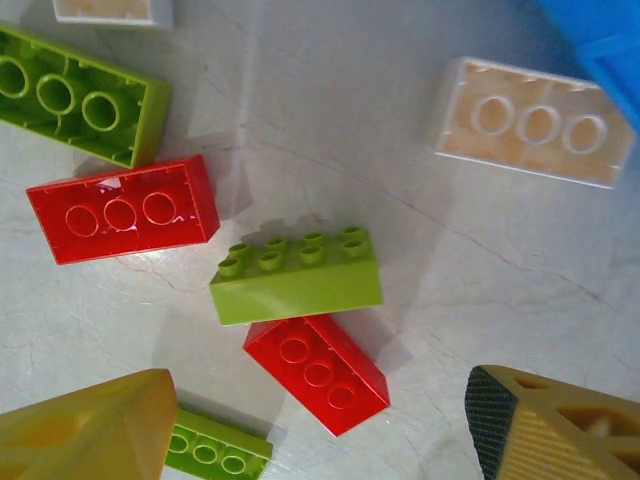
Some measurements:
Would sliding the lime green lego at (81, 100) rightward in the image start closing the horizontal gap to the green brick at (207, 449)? Yes.
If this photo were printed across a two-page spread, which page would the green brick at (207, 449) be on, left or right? Left.
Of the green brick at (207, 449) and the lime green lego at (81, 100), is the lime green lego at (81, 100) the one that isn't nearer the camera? No.
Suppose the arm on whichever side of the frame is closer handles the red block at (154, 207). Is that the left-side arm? Yes.
